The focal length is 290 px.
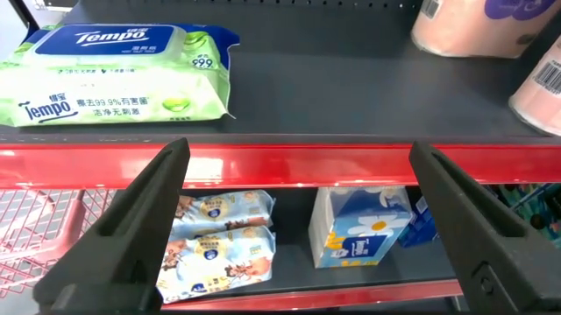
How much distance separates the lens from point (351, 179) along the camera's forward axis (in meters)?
0.27

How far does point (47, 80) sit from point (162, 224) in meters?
0.20

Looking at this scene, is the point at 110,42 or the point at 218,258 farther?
the point at 218,258

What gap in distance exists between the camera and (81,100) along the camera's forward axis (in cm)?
22.5

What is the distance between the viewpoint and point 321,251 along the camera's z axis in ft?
1.82

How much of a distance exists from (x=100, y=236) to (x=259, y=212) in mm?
510

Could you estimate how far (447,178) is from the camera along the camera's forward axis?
9.9 centimetres

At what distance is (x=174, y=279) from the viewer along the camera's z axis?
1.625ft

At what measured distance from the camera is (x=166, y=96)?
0.750ft

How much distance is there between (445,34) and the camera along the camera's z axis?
1.164ft

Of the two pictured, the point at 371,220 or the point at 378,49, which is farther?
the point at 371,220

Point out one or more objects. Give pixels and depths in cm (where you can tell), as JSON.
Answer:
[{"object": "blue box", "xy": [359, 227], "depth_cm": 48.9}, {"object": "cart", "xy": [35, 227]}]

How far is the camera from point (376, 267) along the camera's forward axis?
62.2 cm

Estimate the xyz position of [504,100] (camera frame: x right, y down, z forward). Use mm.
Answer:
(253, -68, 320)

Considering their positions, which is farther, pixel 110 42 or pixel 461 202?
pixel 110 42

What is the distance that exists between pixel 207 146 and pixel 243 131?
1.33 inches

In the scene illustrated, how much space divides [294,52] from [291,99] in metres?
0.10

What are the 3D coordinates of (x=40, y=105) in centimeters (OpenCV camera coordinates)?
(-18.8, -4.4, 22.6)
